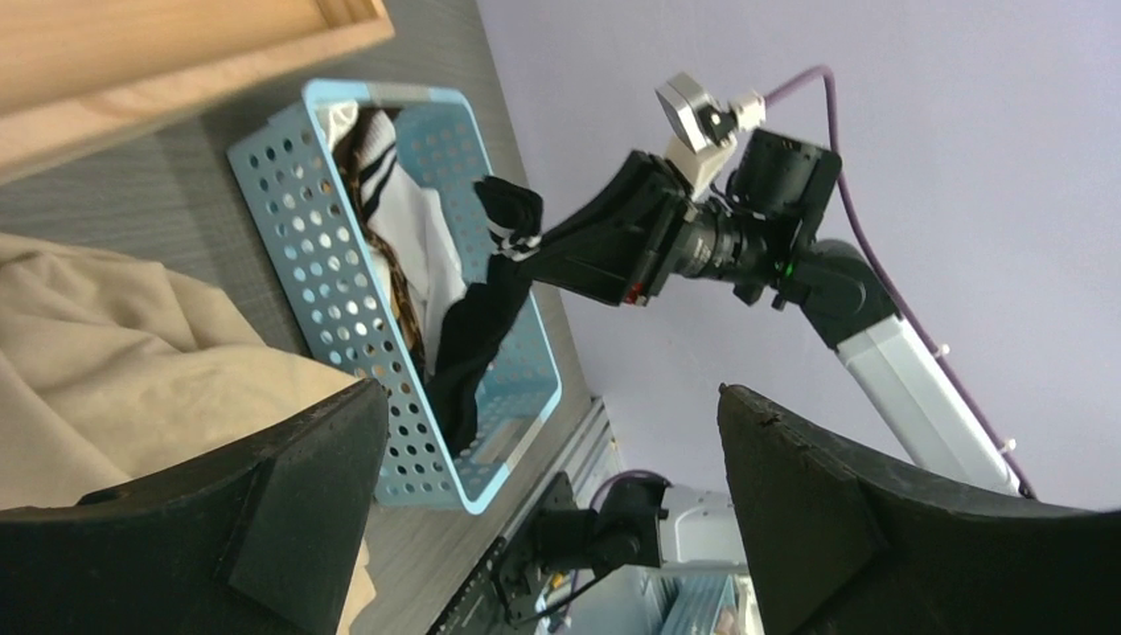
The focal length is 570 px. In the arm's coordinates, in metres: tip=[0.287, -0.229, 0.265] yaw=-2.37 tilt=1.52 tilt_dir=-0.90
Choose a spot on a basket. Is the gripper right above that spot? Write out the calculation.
Basket: pixel (286, 172)
Spot straight below the gripper: (37, 507)
Offset right in the image ≈ 0.018 m
Offset up in the image ≈ 0.198 m
Image right, in the arm's axes = (cos(yaw), sin(yaw)) = (cos(-2.37), sin(-2.37)) = (-0.717, -0.697)
Image up, in the arm's axes = (-sin(yaw), cos(yaw)) = (0.697, -0.717)
Move = offset right × image right + offset up × image up = 0.018 × (-0.717, -0.697) + 0.198 × (0.697, -0.717) = (0.125, -0.155) m
New position = tip + move = (0.287, -0.229) + (0.125, -0.155) = (0.412, -0.384) m
Distance to move = √(0.125² + (-0.155)²) = 0.199 m
Lined up (within 0.02 m)? 0.199 ≥ 0.02, so no
